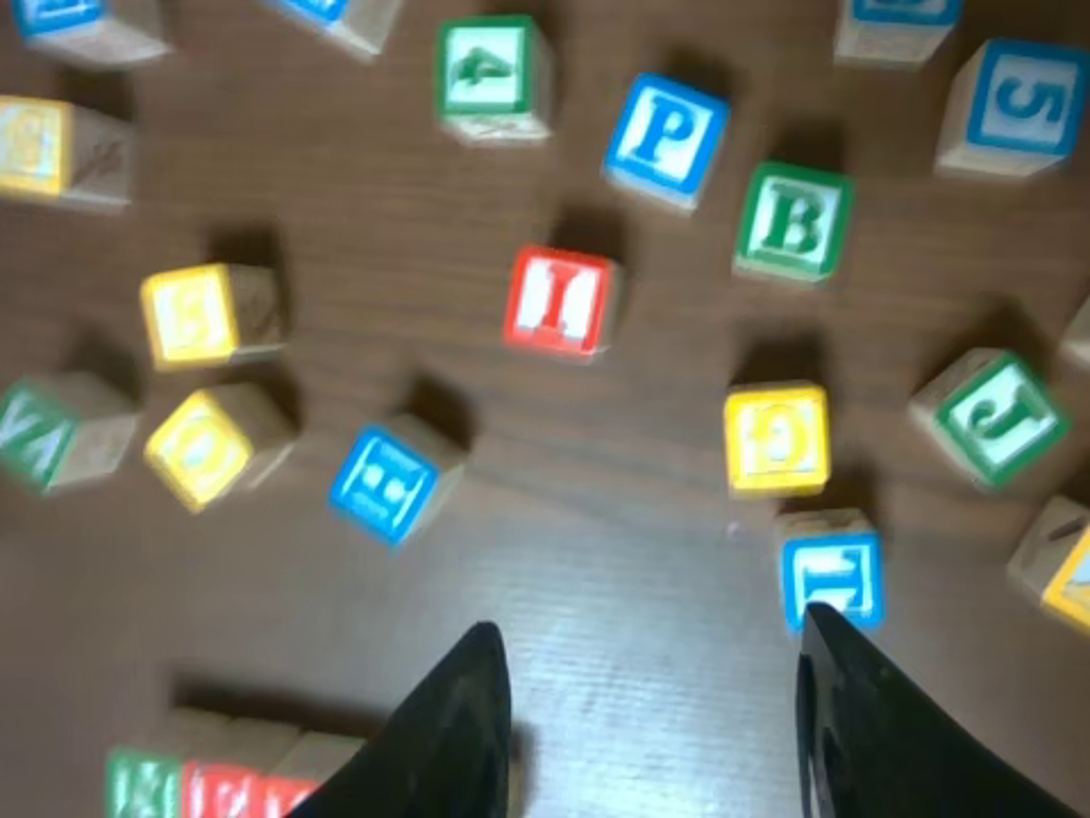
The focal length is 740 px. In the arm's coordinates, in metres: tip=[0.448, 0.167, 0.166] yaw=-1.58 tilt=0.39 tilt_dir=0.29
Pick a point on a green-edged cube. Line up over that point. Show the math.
Green-edged cube: at (800, 196)
Going straight down, the gripper lands at: (693, 477)
Error right in the picture ~ 0.033 m
Error up in the picture ~ 0.090 m
Picture right, in the arm's axes = (cos(yaw), sin(yaw)) = (cos(-1.58), sin(-1.58)) = (-0.009, -1.000)
Picture up, in the arm's axes = (-sin(yaw), cos(yaw)) = (1.000, -0.009)
Move = error right * picture right + error up * picture up = 0.033 * (-0.009, -1.000) + 0.090 * (1.000, -0.009) = (0.090, -0.034) m
New position = tip + move = (0.448, 0.167) + (0.090, -0.034) = (0.538, 0.133) m
Length of the move = sqrt(0.090**2 + (-0.034)**2) = 0.096 m
Already lined up (within 0.02 m)? 0.096 >= 0.02, so no
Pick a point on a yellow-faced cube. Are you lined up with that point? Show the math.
Yellow-faced cube: at (780, 455)
Going straight down, the gripper lands at: (693, 477)
Error right in the picture ~ 0.029 m
Error up in the picture ~ 0.012 m
Picture right, in the arm's axes = (cos(yaw), sin(yaw)) = (cos(-1.58), sin(-1.58)) = (-0.009, -1.000)
Picture up, in the arm's axes = (-sin(yaw), cos(yaw)) = (1.000, -0.009)
Move = error right * picture right + error up * picture up = 0.029 * (-0.009, -1.000) + 0.012 * (1.000, -0.009) = (0.012, -0.029) m
New position = tip + move = (0.448, 0.167) + (0.012, -0.029) = (0.460, 0.138) m
Length of the move = sqrt(0.012**2 + (-0.029)**2) = 0.031 m
Lined up (within 0.02 m)? 0.031 >= 0.02, so no
